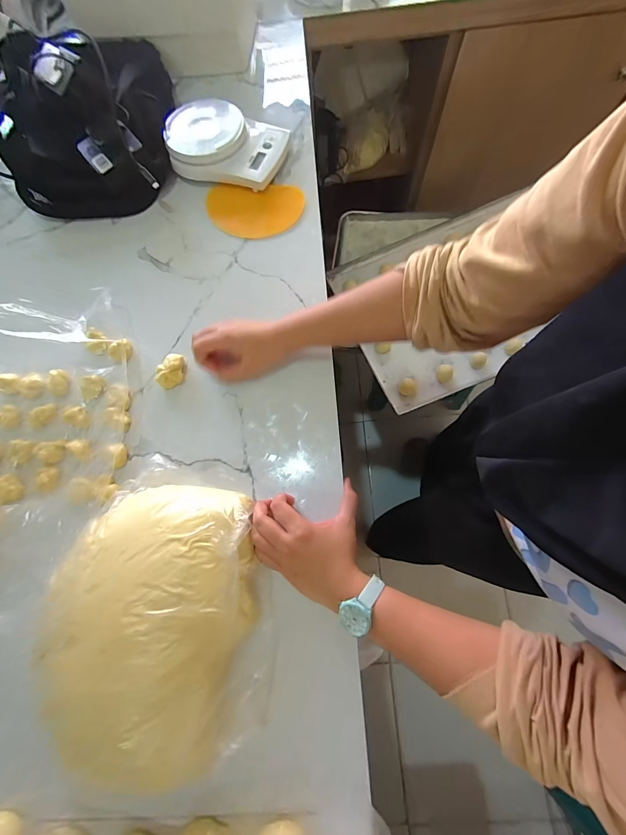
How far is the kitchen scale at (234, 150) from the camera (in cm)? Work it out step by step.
Endpoints: (164, 142), (290, 142)
True size: about 19.9 cm
Apparent size = 290 - 164 = 126 px
Focal length: about 330 px
Distance from the camera = focal length * true size / apparent size = 330 * 19.9 / 126 = 52.1 cm
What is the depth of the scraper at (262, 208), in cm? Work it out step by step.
Endpoints: (206, 208), (305, 207)
True size: about 15.4 cm
Apparent size = sqrt((305 - 206)^2 + (208 - 207)^2) = 99 px
Distance from the camera = focal length * true size / apparent size = 330 * 15.4 / 99 = 51.3 cm
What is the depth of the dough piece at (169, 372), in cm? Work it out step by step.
Endpoints: (171, 353), (171, 389)
True size: about 4.8 cm
Apparent size = 389 - 353 = 36 px
Distance from the camera = focal length * true size / apparent size = 330 * 4.8 / 36 = 44.0 cm
